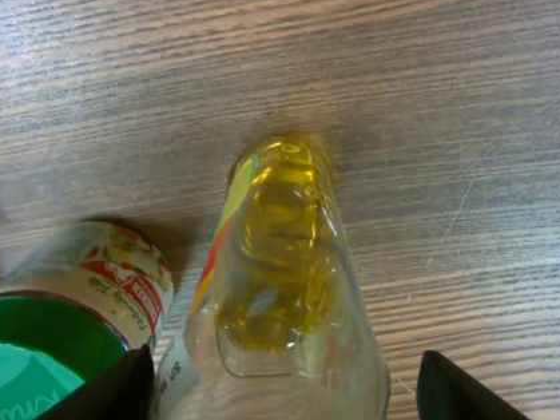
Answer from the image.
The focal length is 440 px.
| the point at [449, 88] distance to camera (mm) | 173 |
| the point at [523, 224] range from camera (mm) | 196 |
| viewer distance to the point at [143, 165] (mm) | 190 |
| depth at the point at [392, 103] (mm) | 176 |
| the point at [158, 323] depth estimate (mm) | 181 |
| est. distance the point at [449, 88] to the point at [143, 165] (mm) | 132 |
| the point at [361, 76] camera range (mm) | 172 |
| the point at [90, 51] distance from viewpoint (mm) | 171 |
